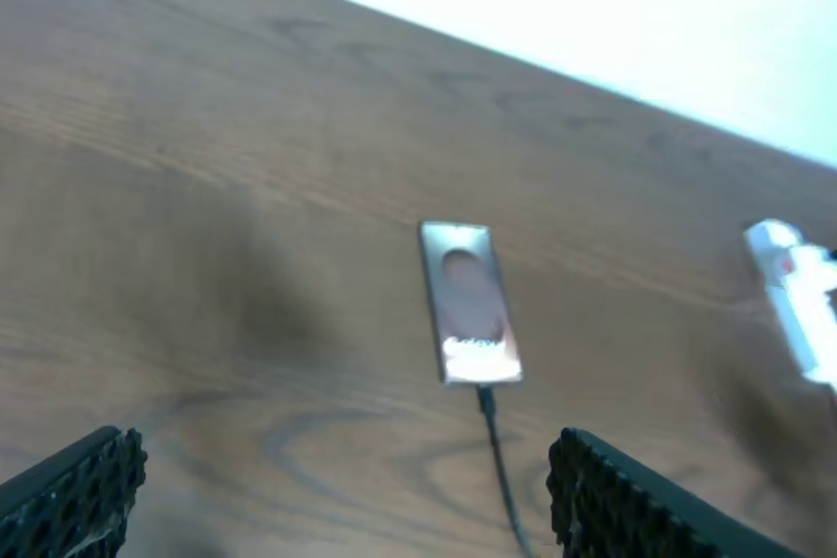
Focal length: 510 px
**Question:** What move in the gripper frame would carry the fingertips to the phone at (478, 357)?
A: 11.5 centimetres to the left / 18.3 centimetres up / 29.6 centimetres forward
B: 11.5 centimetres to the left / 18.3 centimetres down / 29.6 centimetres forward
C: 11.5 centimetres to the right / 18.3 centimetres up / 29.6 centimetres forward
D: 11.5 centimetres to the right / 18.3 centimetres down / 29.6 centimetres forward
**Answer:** D: 11.5 centimetres to the right / 18.3 centimetres down / 29.6 centimetres forward

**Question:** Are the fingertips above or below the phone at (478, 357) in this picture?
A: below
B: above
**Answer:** A: below

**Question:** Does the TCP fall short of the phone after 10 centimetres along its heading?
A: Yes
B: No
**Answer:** A: Yes

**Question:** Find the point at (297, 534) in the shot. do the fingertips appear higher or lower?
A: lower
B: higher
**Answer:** B: higher

